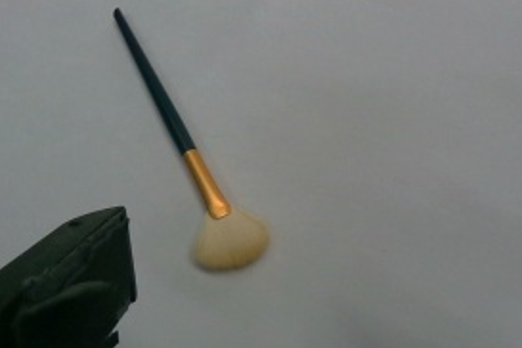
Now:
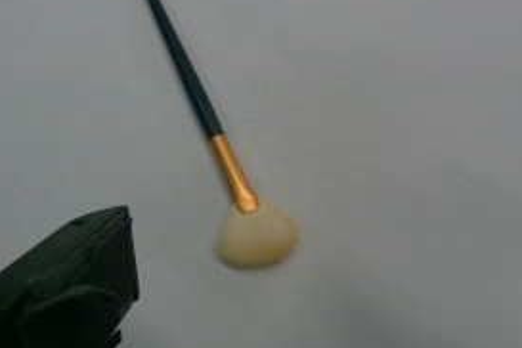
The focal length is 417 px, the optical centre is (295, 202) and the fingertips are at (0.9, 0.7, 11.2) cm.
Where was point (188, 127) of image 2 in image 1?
[162, 144]
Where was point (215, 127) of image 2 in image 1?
[187, 143]
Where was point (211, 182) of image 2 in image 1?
[184, 192]
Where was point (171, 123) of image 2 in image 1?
[145, 142]
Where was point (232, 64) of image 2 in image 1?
[202, 86]
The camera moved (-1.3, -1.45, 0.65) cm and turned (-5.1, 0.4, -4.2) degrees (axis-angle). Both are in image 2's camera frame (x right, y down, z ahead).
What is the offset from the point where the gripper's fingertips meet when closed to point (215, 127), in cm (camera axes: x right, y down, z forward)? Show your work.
In image 1: (187, 143)
Lens distortion: small
Corrected for the turn = (187, 143) rotated by (5.1, -0.4, 4.2) degrees = (188, 96)
Parallax in y = 96 - 127 = -31 px
Pixels from centre = 96 - 202 = -106 px
Depth = (focal length × move down - pixels from centre × move ahead) / parallax = (417 × (-1.45) - (-106) × 0.65) / (-31) = (-604.65 - (-68.9)) / (-31) = -535.75 / (-31) = 17.3 cm
Right of the camera = (x - centre x) × depth / focal length = (215 - 295) × 17.3 / 417 = -3.3 cm
Down from the camera = (y - centre y) × depth / focal length = (127 - 202) × 17.3 / 417 = -3.1 cm
Offset = (right, down, depth) - fingertips = (-3.3, -3.1, 17.3) - (0.9, 0.7, 11.2) = (-4.2, -3.8, 6.1) cm
Between the fingers? no
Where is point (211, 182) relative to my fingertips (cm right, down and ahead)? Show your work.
In image 1: (184, 192)
Lens distortion: small
Corrected for the turn = (184, 192) rotated by (5.1, -0.4, 4.2) degrees = (182, 146)
Parallax in y = 146 - 182 = -36 px
Pixels from centre = 146 - 202 = -56 px
Depth = (focal length × move down - pixels from centre × move ahead) / parallax = (417 × (-1.45) - (-56) × 0.65) / (-36) = (-604.65 - (-36.4)) / (-36) = -568.25 / (-36) = 15.8 cm
Right of the camera = (x - centre x) × depth / focal length = (211 - 295) × 15.8 / 417 = -3.2 cm
Down from the camera = (y - centre y) × depth / focal length = (182 - 202) × 15.8 / 417 = -0.8 cm
Offset = (right, down, depth) - fingertips = (-3.2, -0.8, 15.8) - (0.9, 0.7, 11.2) = (-4.1, -1.5, 4.6) cm
Between the fingers? no
